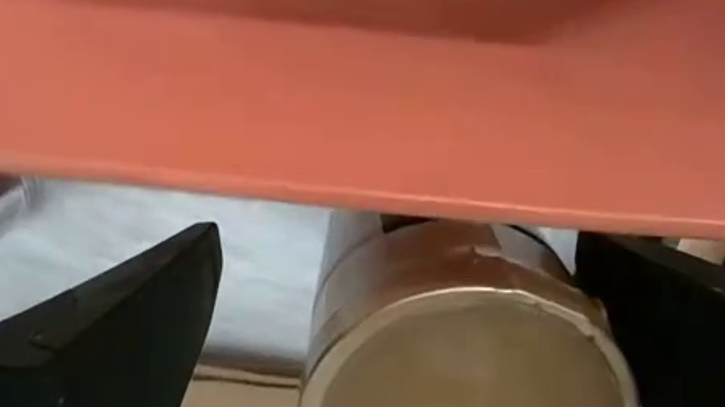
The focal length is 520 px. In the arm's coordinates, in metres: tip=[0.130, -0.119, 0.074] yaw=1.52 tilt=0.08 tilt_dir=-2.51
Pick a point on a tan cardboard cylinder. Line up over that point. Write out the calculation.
Tan cardboard cylinder: at (465, 335)
Going straight down, the gripper lands at: (404, 242)
Offset right in the picture ≈ 0.008 m
Offset up in the picture ≈ -0.003 m
Picture right, in the arm's axes = (cos(yaw), sin(yaw)) = (cos(1.52), sin(1.52)) = (0.051, 0.999)
Picture up, in the arm's axes = (-sin(yaw), cos(yaw)) = (-0.999, 0.051)
Move = offset right · picture right + offset up · picture up = 0.008 · (0.051, 0.999) + (-0.003) · (-0.999, 0.051) = (0.003, 0.008) m
Goal = tip + move = (0.130, -0.119) + (0.003, 0.008) = (0.133, -0.111) m
Distance to move = √(0.003² + 0.008²) = 0.009 m
Lined up before the move (within 0.02 m)? 0.009 < 0.02, so yes
